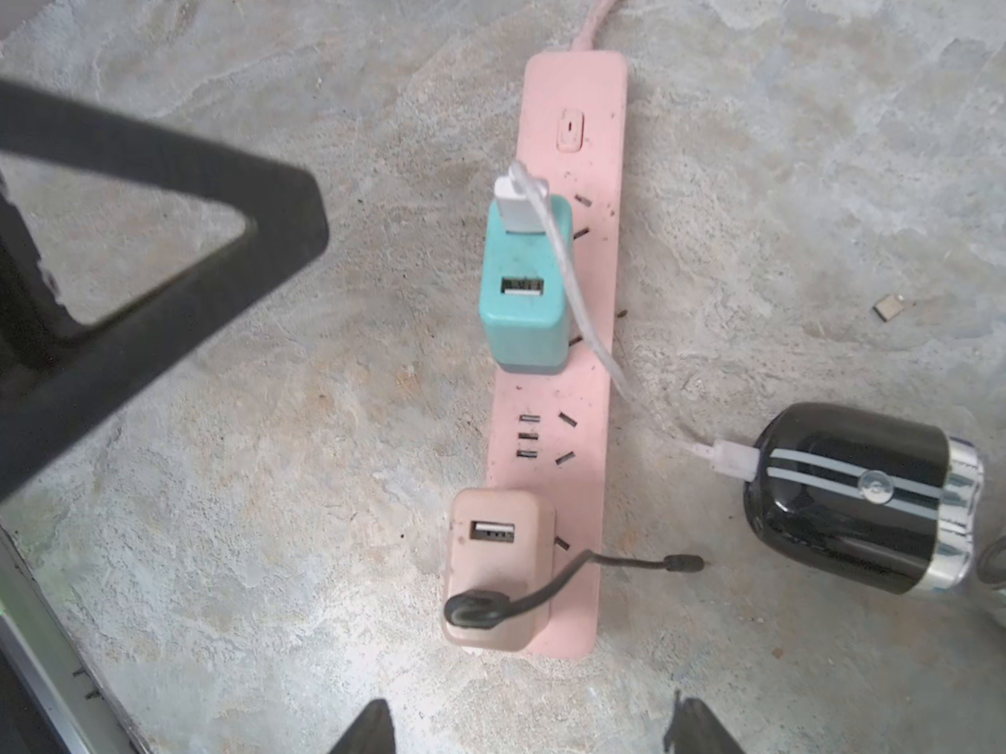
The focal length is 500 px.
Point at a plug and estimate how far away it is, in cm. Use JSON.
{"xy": [521, 284], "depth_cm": 16.2}
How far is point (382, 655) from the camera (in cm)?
20.6
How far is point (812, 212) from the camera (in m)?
0.22
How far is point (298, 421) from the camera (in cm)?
22.8
